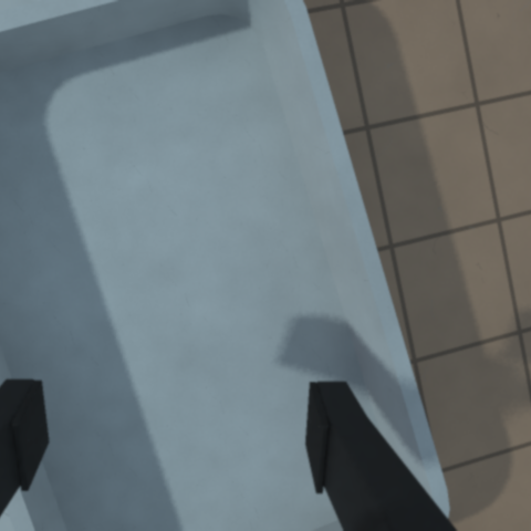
Tell me how far the end effector's fingertips are from the tray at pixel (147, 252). Report lengths in metres. Roughly is fine. -> Roughly 0.10 m.
Tell me how far the end effector's fingertips are from the spot at pixel (63, 193). Report lengths in metres. Roughly is fine. -> Roughly 0.12 m.
Tell me how far the end effector's fingertips are from the spot at pixel (172, 106). Report lengths in metres. Roughly is fine. -> Roughly 0.14 m.
Tell me how far the end effector's fingertips are from the spot at pixel (399, 251). Report lengths in metres. Roughly is fine. -> Roughly 0.16 m.
